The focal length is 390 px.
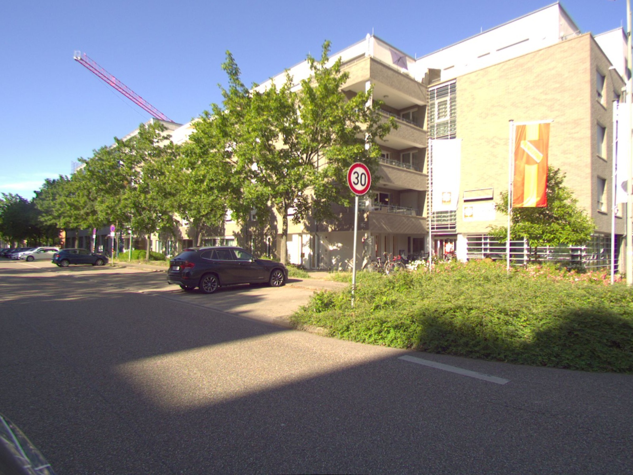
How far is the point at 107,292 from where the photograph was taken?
46.7ft

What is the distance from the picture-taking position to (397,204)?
2815cm

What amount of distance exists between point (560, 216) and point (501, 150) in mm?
8816

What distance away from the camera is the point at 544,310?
606 cm

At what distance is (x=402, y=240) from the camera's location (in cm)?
2828

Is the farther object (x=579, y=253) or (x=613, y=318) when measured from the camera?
(x=579, y=253)

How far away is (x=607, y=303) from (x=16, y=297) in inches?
608

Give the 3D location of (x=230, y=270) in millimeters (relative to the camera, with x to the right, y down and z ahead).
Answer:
(-2934, 1082, 13556)

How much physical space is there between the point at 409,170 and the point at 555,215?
1258 cm

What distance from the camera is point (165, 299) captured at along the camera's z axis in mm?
12108

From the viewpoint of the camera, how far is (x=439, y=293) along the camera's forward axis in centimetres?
703

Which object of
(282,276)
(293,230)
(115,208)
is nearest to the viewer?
(282,276)

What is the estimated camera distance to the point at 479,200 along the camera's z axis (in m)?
23.7

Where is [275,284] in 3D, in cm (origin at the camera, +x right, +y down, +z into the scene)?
(-154, 173, 1492)

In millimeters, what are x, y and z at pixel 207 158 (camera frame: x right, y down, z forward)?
(-4894, -3430, 17750)

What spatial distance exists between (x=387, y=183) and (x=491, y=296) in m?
17.5

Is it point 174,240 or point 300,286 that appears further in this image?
point 174,240

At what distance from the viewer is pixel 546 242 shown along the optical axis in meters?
14.9

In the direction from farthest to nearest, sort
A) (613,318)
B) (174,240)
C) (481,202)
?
(174,240)
(481,202)
(613,318)

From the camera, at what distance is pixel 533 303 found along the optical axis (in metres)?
6.27

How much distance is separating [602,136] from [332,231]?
1614cm

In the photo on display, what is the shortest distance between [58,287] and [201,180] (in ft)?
24.2

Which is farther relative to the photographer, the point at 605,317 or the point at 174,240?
the point at 174,240
